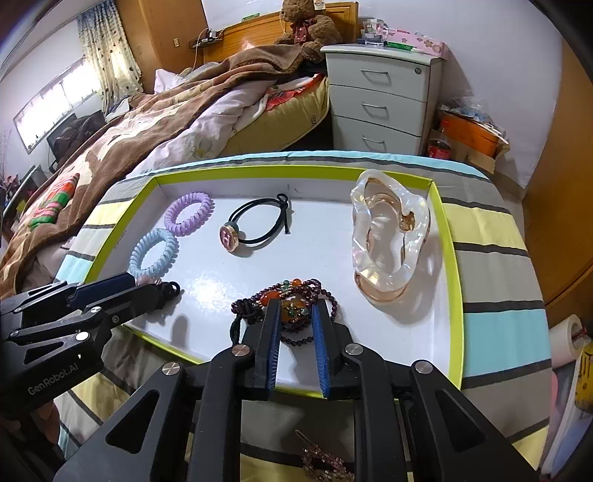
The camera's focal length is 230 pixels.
The image puts pixel column 337, row 345 at a depth of 3.1 inches.
The image puts pixel column 408, row 262 at a depth of 4.3 inches.
The image puts pixel column 328, row 367 at a depth of 2.7 inches.
The image puts pixel column 346, row 139 at a depth of 34.3 inches.
The image puts pixel column 306, row 312 at a depth of 4.9 inches.
The image puts pixel column 150, row 181 at a depth of 8.1 inches.
Along the camera's viewing axis, pixel column 216, row 314 is 5.6 inches out.
